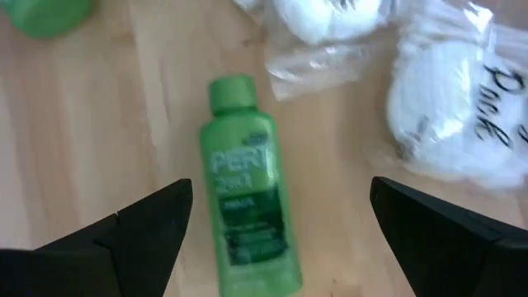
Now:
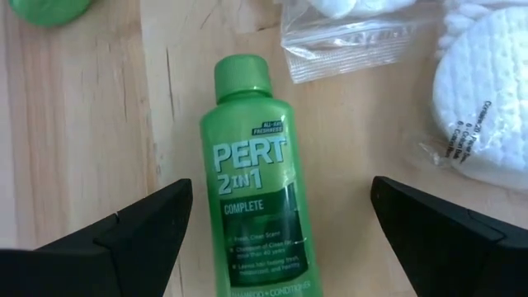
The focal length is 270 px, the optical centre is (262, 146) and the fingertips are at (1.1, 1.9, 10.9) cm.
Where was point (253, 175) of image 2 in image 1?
[244, 177]
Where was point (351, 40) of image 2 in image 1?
[323, 62]
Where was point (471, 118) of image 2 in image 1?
[413, 128]
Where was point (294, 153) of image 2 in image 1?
[276, 159]
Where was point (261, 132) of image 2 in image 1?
[250, 142]
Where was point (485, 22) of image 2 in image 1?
[428, 53]
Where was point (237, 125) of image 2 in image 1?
[230, 137]
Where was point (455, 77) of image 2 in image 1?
[403, 96]
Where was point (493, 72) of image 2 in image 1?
[430, 93]
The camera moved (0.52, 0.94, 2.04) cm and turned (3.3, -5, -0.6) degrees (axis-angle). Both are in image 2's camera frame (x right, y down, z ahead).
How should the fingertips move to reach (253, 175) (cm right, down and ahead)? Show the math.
In image 1: (244, 177)
Lens distortion: small
Corrected for the turn = (244, 177) rotated by (-3.3, 5, 0.6) degrees = (267, 193)
Shift in y = 193 - 175 = 18 px
Pixels from centre = 193 - 146 = 47 px
Depth = (focal length * move down - pixels from centre * move ahead) / shift = (270 * 0.94 - 47 * 2.04) / 18 = (253.8 - 95.88) / 18 = 157.92 / 18 = 8.8 cm
Right of the camera = (x - centre x) * depth / focal length = (253 - 262) * 8.8 / 270 = -0.3 cm
Down from the camera = (y - centre y) * depth / focal length = (175 - 146) * 8.8 / 270 = 0.9 cm
From the fingertips = (right, down, depth) - fingertips = (-0.3, 0.9, 8.8) - (1.1, 1.9, 10.9) = (-1.4, -1.0, -2.1) cm
Between the fingers? maybe
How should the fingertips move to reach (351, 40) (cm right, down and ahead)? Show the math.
In image 1: (323, 62)
Lens distortion: small
Corrected for the turn = (323, 62) rotated by (-3.3, 5, 0.6) degrees = (348, 78)
Shift in y = 78 - 40 = 38 px
Pixels from centre = 78 - 146 = -68 px
Depth = (focal length * move down - pixels from centre * move ahead) / shift = (270 * 0.94 - (-68) * 2.04) / 38 = (253.8 - (-138.72)) / 38 = 392.52 / 38 = 10.3 cm
Right of the camera = (x - centre x) * depth / focal length = (351 - 262) * 10.3 / 270 = 3.4 cm
Down from the camera = (y - centre y) * depth / focal length = (40 - 146) * 10.3 / 270 = -4.0 cm
From the fingertips = (right, down, depth) - fingertips = (3.4, -4.0, 10.3) - (1.1, 1.9, 10.9) = (2.3, -5.9, -0.6) cm
Between the fingers? no
